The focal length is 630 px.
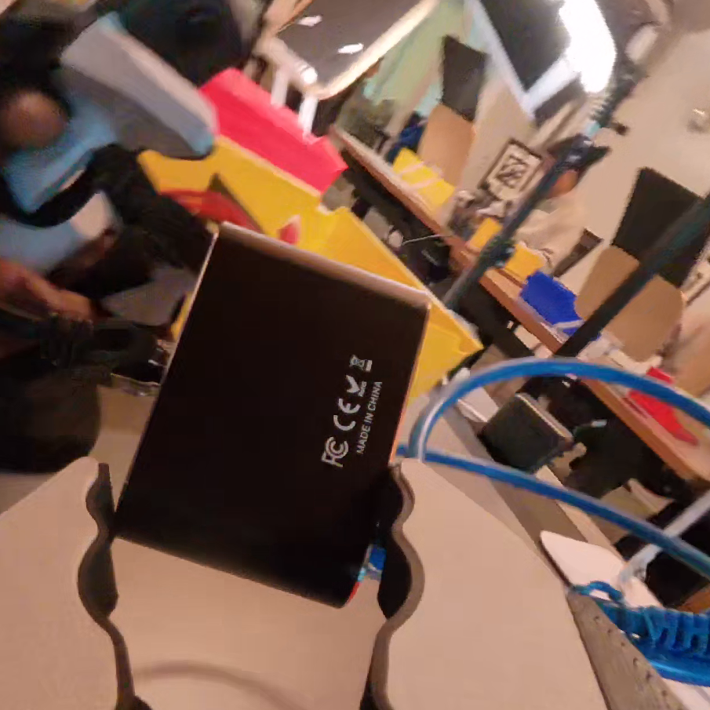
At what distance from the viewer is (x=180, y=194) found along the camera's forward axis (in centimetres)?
47.7

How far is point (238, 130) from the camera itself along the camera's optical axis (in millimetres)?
915

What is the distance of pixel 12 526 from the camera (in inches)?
3.62

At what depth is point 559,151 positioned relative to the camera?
0.965 m

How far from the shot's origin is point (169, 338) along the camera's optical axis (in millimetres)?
245

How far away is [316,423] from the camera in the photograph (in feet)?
0.430

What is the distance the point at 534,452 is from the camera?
27.43 inches

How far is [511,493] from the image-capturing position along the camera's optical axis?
2.107ft

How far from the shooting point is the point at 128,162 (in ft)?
0.789

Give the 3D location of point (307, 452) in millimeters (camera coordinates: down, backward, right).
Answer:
(20, -128, -10)
